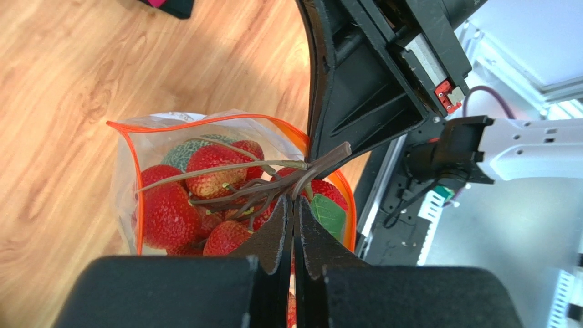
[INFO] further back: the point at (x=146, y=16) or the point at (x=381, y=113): the point at (x=146, y=16)
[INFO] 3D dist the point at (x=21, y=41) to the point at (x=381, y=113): 416mm
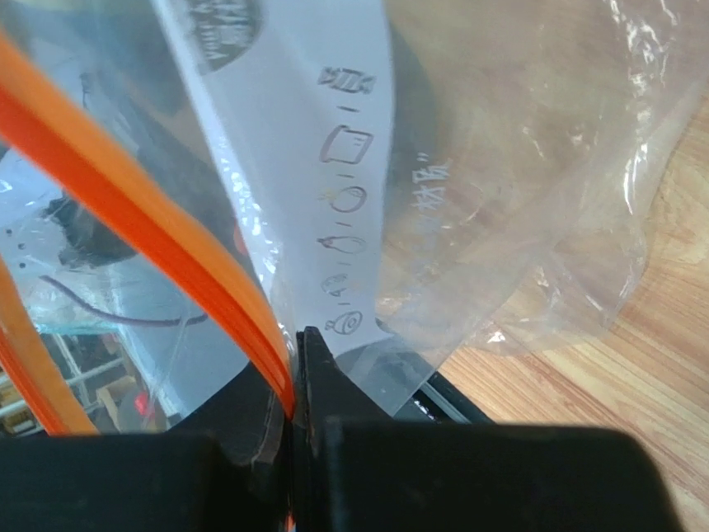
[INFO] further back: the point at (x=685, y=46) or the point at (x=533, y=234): the point at (x=533, y=234)
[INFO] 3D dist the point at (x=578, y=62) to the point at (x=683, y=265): 100mm
